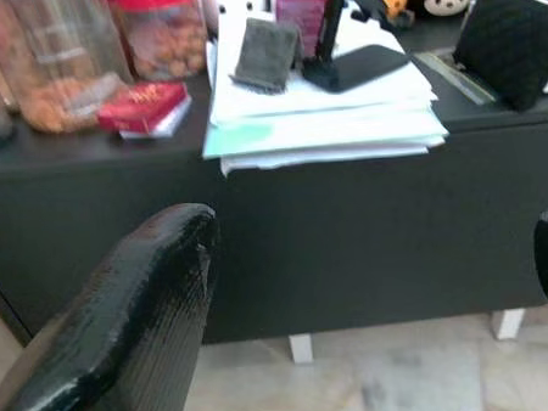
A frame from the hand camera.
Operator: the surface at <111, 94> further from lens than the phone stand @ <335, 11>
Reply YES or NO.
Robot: YES.
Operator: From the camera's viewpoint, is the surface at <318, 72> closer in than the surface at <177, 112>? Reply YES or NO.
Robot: YES.
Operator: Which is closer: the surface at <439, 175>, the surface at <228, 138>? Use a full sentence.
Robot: Comparing the surface at <439, 175> with the surface at <228, 138>, the nearer to the camera is the surface at <228, 138>.
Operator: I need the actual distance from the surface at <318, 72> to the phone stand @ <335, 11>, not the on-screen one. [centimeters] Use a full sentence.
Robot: The surface at <318, 72> and the phone stand @ <335, 11> are 6.3 cm apart.
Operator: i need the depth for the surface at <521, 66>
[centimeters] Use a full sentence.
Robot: In this image, the depth of the surface at <521, 66> is roughly 52.7 cm.
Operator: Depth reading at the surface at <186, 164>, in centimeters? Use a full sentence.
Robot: The surface at <186, 164> has a depth from the camera of 54.9 cm.
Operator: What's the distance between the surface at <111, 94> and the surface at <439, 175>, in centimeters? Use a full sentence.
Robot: A string stretched from the surface at <111, 94> to the surface at <439, 175> would measure 40.3 cm.
